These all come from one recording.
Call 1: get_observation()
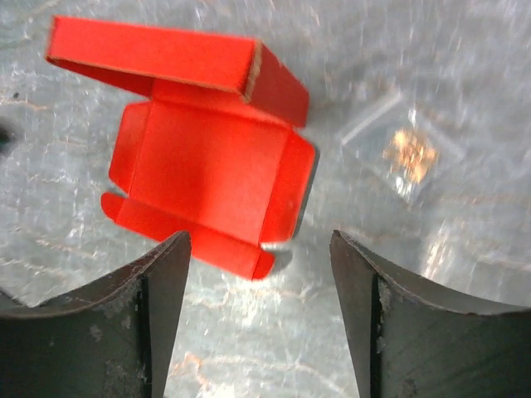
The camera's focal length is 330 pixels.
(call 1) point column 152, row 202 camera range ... 9.7 inches
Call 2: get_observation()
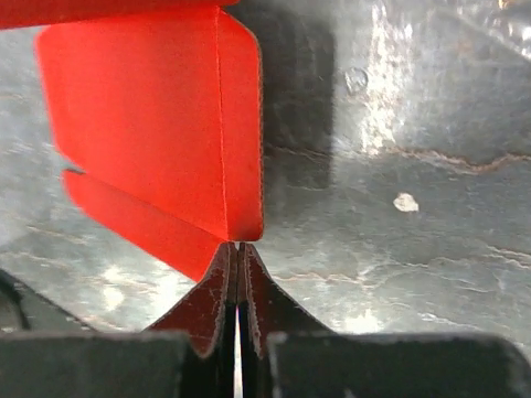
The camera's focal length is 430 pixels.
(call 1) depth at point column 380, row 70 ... 7.5 inches
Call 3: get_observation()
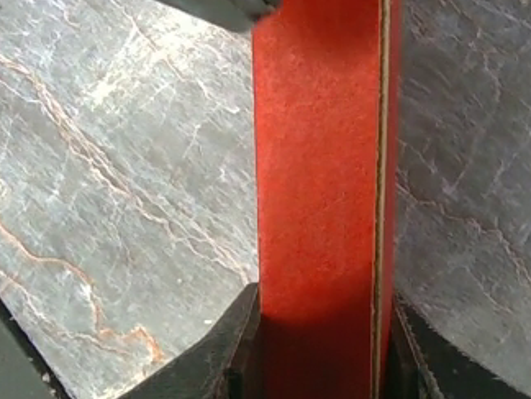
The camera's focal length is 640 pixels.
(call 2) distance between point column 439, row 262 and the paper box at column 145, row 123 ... 4.8 inches
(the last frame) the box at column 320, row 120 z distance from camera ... 4.3 inches
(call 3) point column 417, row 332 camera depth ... 4.2 inches
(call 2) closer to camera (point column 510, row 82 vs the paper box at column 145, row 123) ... point column 510, row 82
